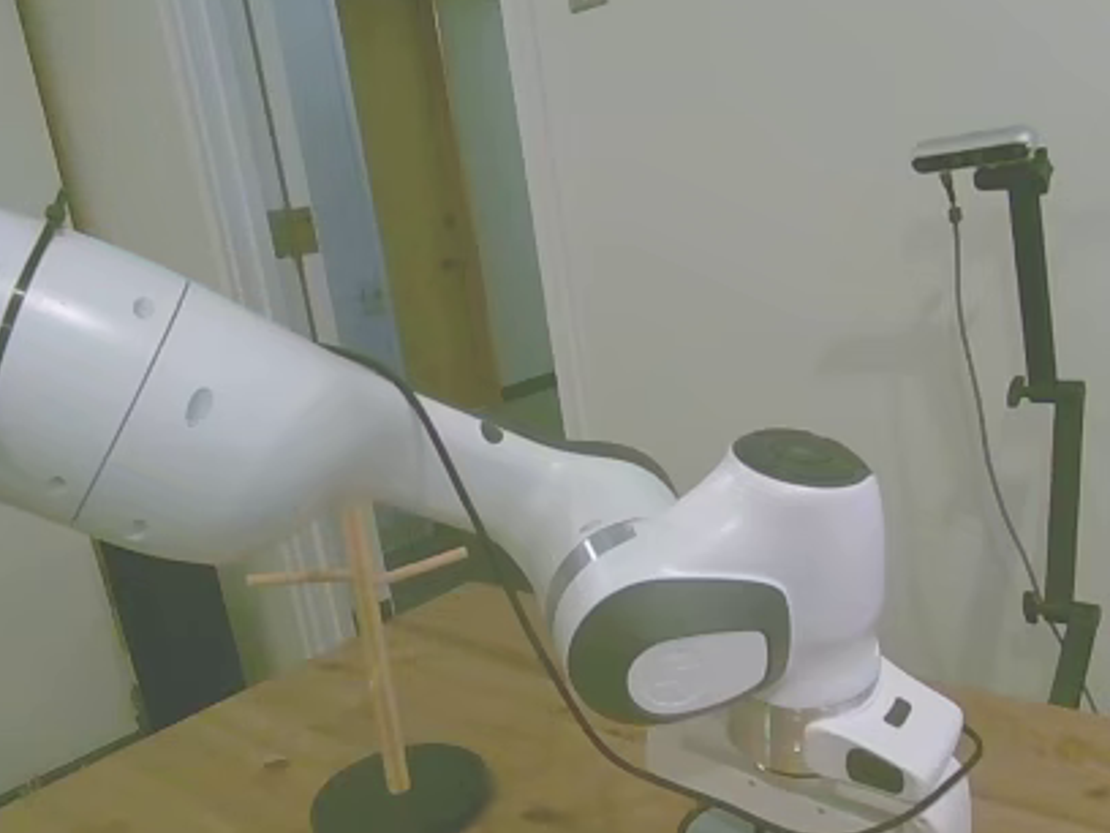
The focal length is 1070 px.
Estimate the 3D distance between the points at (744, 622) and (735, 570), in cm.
2.5
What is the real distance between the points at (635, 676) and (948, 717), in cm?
18.8
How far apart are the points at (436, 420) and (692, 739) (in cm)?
25.3
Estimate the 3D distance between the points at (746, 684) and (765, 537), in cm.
7.2
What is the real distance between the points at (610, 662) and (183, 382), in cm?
22.2
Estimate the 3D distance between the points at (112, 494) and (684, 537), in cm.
24.5
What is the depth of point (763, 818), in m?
0.637
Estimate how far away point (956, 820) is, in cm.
56.4
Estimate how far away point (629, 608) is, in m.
0.491
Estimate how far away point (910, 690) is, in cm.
58.6
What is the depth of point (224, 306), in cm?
41.6
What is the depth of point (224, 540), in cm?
41.5
